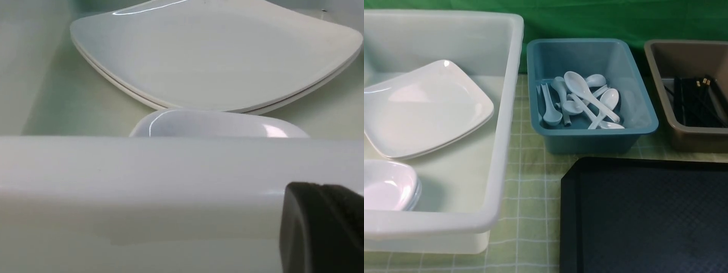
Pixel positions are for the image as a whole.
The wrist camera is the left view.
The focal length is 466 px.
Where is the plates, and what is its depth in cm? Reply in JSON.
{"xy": [214, 45], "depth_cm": 49.3}
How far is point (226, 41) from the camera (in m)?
0.502
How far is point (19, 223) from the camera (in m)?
0.141
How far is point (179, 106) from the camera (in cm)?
38.6
